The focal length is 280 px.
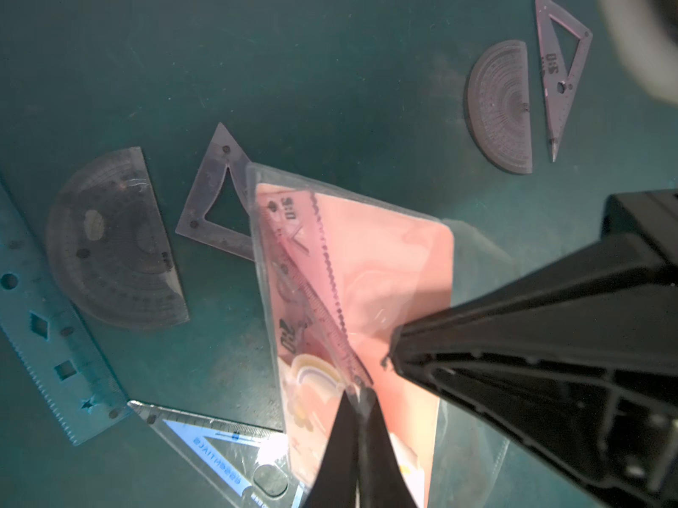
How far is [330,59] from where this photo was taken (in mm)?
186

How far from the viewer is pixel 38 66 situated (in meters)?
0.159

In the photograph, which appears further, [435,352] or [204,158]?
[204,158]

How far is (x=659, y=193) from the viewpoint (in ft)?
0.260

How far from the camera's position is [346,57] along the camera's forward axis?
188 mm

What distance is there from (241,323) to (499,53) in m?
0.264

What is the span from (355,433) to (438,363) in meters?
0.037

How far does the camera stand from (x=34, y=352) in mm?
161

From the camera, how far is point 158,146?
169 millimetres

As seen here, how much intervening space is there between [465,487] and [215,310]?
0.217 m

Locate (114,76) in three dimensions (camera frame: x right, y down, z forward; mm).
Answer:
(-124, -92, 165)

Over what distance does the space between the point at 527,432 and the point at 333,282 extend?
0.077m

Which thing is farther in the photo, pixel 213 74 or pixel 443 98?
pixel 443 98

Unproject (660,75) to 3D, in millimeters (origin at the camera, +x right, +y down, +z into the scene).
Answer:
(305, -159, 243)

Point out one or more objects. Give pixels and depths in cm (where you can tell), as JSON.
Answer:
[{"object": "blue ruler", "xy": [30, 290], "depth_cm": 16.0}, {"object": "narrow triangle", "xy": [566, 57], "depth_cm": 22.2}, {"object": "protractor", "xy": [114, 245], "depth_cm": 16.7}, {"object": "green tabletop", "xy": [308, 88], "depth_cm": 18.4}, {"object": "pink ruler", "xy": [330, 272]}, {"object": "clear set square", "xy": [215, 443]}]

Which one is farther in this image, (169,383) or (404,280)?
(169,383)

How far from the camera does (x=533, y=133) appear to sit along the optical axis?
0.216 meters

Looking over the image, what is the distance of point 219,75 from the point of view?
174 millimetres
